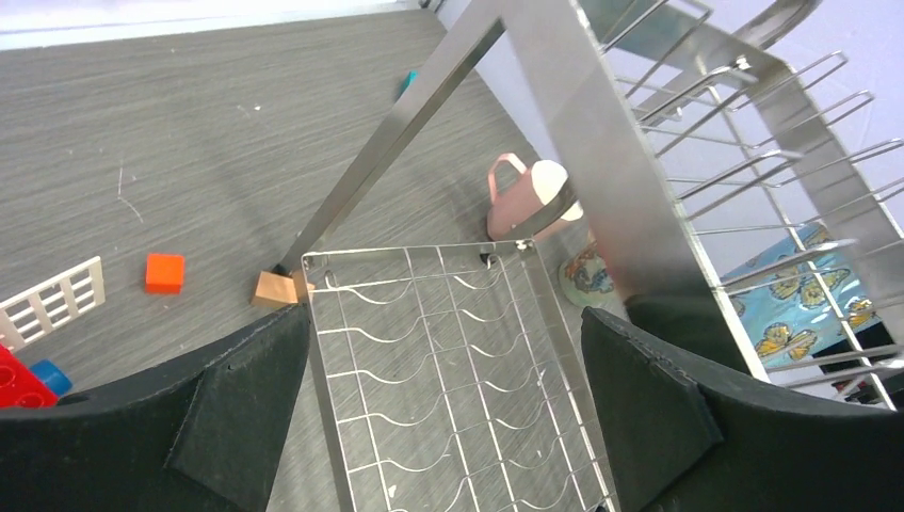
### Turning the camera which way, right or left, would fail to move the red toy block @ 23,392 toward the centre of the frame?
right

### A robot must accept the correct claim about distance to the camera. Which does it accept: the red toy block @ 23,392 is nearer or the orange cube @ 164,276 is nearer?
the red toy block is nearer

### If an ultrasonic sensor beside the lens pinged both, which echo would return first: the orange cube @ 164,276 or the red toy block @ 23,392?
the red toy block

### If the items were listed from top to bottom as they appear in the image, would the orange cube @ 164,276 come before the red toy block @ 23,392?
yes

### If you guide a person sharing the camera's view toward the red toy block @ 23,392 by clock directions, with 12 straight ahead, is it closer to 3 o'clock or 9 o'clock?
9 o'clock

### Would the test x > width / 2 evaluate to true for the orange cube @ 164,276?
no

